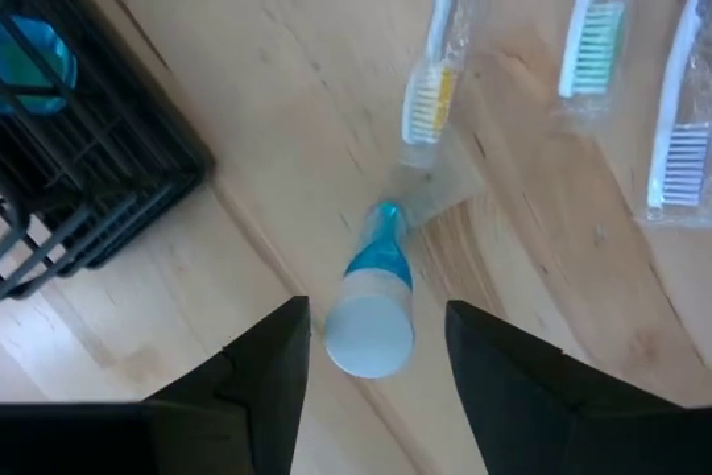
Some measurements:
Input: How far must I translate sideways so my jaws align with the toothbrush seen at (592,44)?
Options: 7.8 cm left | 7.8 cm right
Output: 7.8 cm right
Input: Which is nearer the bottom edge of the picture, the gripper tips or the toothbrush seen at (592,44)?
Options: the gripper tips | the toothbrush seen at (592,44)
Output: the gripper tips
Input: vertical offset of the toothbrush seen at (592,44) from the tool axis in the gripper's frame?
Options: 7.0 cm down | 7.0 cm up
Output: 7.0 cm up
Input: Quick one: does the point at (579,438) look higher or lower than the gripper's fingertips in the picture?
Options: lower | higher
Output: lower
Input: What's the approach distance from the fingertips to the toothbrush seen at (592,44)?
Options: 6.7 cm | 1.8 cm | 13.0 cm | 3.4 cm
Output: 6.7 cm
